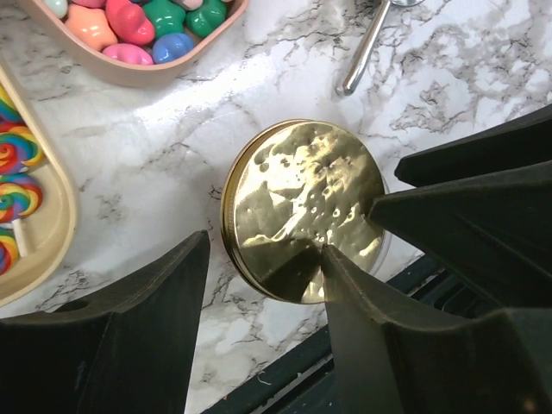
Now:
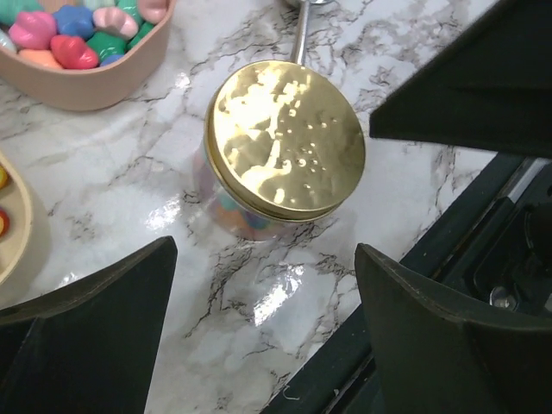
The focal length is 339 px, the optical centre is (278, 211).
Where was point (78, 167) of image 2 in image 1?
[114, 145]
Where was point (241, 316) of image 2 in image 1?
[239, 309]
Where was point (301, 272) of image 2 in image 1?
hidden
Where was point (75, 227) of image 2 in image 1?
[103, 206]
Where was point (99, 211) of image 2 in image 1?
[128, 194]
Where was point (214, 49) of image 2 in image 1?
[275, 30]
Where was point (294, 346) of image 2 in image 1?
[276, 340]
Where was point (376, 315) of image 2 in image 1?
on the gripper
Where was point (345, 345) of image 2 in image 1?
[318, 345]
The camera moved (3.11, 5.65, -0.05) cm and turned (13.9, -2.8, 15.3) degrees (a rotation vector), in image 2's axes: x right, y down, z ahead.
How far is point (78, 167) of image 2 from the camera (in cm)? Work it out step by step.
Same point in image 1: (114, 145)
Lens distortion: small
Corrected for the turn = (114, 145) rotated by (-13.9, 2.8, -15.3) degrees = (134, 270)
Shift in y = 270 - 167 = 103 px
Pixels from centre = 270 - 211 = 59 px
Depth = (focal length · move down - pixels from centre · move ahead) / shift = (339 · 5.65 - 59 · (-0.05)) / 103 = (1915.35 - (-2.95)) / 103 = 1918.3 / 103 = 18.6 cm
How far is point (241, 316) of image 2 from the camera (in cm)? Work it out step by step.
Same point in image 1: (239, 309)
Lens distortion: small
Corrected for the turn = (239, 309) rotated by (-13.9, 2.8, -15.3) degrees = (294, 411)
Shift in y = 411 - 316 = 95 px
Pixels from centre = 411 - 211 = 200 px
Depth = (focal length · move down - pixels from centre · move ahead) / shift = (339 · 5.65 - 200 · (-0.05)) / 95 = (1915.35 - (-10)) / 95 = 1925.35 / 95 = 20.3 cm
